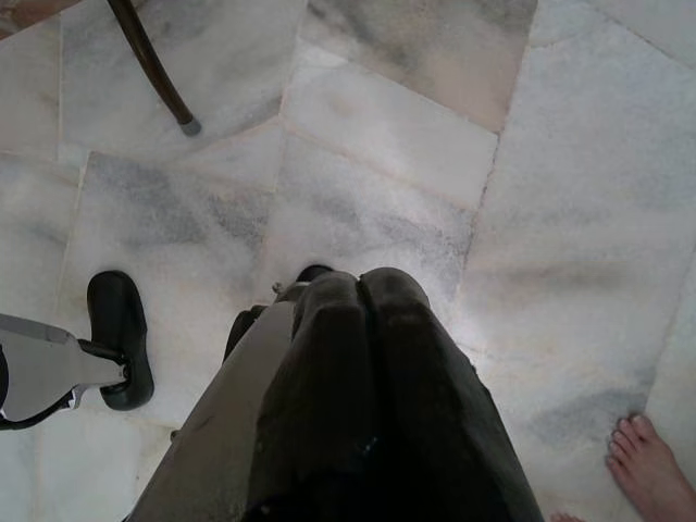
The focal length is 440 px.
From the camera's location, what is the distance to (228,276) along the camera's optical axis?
0.61 meters

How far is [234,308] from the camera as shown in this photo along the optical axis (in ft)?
2.02

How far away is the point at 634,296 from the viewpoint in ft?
2.03

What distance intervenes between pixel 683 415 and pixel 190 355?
2.337 ft

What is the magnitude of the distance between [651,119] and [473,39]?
0.895 feet

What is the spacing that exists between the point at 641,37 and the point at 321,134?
45.7 centimetres

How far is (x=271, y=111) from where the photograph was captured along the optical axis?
0.60 metres

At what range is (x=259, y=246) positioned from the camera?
2.005 ft

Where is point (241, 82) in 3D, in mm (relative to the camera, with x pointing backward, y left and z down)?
(-593, 140, -234)

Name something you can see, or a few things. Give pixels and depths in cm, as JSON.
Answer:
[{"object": "floor", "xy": [435, 131], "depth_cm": 60.1}]

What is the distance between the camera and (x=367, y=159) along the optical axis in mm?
603

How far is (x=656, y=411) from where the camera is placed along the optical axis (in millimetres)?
626

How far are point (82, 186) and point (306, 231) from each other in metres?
0.32

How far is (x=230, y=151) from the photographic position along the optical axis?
0.60 m

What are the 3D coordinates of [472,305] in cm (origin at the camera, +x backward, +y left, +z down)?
(-61.7, -18.0, 7.1)
